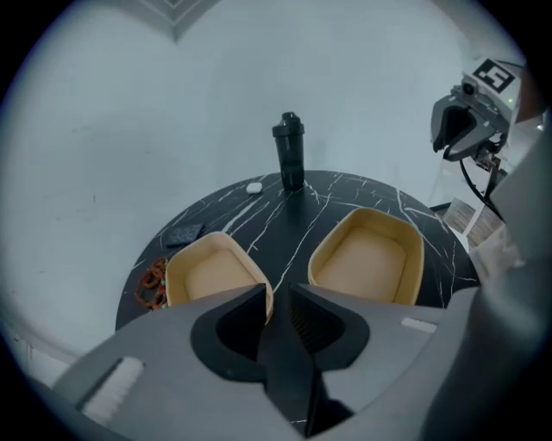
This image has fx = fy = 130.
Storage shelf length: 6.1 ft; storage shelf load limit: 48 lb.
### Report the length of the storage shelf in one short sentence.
The storage shelf is 6.1 ft long.

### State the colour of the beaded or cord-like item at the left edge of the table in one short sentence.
It is reddish-orange.

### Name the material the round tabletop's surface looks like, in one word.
Marble

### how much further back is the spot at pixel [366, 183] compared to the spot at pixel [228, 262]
16.0 centimeters

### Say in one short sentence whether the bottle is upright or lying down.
The bottle is standing upright.

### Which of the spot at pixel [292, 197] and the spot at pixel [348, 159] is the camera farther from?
the spot at pixel [348, 159]

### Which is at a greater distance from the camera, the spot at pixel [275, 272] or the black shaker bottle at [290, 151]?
the black shaker bottle at [290, 151]

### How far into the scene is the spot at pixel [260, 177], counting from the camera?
53.0 centimeters

